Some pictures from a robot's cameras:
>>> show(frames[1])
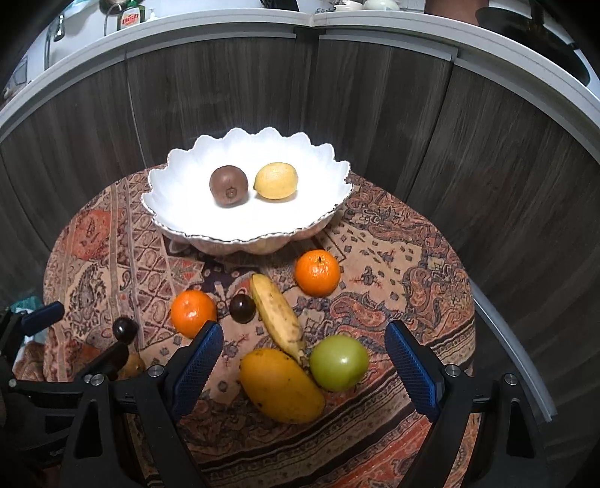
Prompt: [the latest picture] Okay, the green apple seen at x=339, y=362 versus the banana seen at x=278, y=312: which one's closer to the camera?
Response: the green apple

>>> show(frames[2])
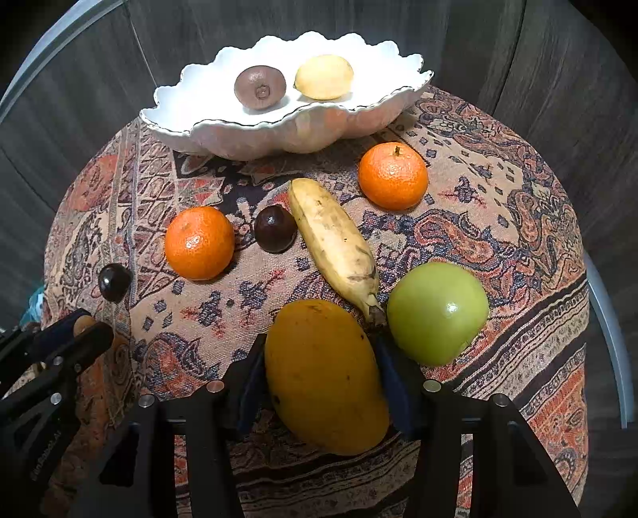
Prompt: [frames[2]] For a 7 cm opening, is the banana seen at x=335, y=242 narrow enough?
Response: yes

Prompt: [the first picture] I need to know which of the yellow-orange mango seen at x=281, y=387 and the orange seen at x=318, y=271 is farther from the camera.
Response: the orange

